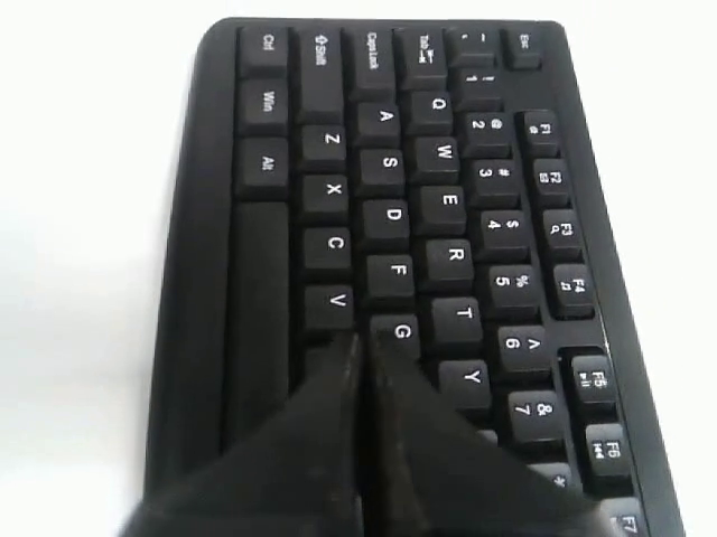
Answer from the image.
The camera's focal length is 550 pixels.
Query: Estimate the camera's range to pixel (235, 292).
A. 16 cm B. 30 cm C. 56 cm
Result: A. 16 cm
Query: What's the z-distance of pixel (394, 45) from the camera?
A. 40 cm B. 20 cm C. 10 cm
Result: B. 20 cm
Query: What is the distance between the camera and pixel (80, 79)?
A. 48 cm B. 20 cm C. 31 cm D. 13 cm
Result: B. 20 cm
